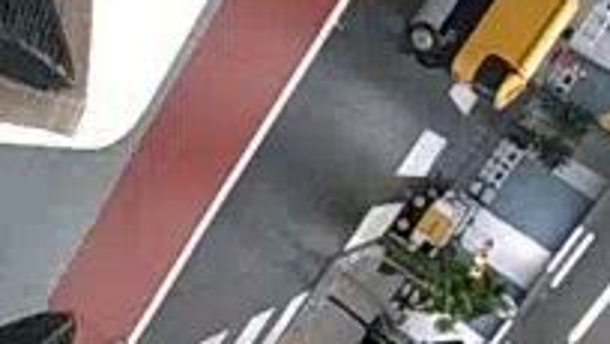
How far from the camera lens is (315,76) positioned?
10.535 ft

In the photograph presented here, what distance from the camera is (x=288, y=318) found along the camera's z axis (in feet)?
20.717

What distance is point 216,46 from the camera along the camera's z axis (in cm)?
228.3

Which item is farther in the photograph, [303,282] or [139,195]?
[303,282]

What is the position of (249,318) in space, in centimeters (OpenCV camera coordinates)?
(-42.9, 114.0, 501.0)

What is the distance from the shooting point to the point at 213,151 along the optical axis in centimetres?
274.0

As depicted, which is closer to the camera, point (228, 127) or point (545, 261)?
point (228, 127)

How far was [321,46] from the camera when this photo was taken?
3062 millimetres

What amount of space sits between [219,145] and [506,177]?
1284.8cm

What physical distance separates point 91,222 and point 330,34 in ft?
4.760

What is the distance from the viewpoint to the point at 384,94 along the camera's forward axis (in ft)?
14.648

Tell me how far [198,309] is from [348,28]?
1.839 metres

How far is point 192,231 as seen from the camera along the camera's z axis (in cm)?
305.9

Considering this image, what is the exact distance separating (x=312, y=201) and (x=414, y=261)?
429.9 cm

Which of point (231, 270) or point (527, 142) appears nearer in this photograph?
point (231, 270)

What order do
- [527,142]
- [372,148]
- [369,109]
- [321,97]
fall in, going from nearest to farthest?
[321,97] → [369,109] → [372,148] → [527,142]

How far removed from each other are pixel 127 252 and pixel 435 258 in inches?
270.53

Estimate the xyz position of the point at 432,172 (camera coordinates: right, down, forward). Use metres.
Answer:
(1.675, 0.004, 8.560)

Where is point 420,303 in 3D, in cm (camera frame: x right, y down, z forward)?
(152.7, 174.7, 854.4)

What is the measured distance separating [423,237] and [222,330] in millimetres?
4478

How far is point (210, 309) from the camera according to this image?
4.014m

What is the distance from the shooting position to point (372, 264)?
27.697ft

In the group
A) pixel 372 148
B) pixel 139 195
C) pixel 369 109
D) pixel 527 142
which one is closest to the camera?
pixel 139 195
